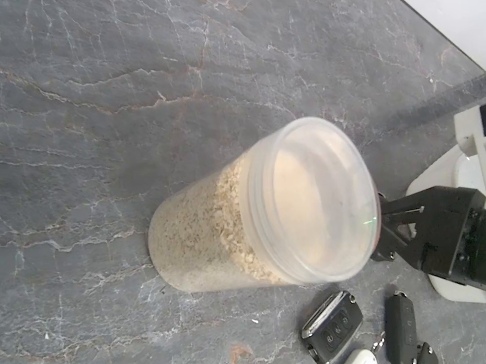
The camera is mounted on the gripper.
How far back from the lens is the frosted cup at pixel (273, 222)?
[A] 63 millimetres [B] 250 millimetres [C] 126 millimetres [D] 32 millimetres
C
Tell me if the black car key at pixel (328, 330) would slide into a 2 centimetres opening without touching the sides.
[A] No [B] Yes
A
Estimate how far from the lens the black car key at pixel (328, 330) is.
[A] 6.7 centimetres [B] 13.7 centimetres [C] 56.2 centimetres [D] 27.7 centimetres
D
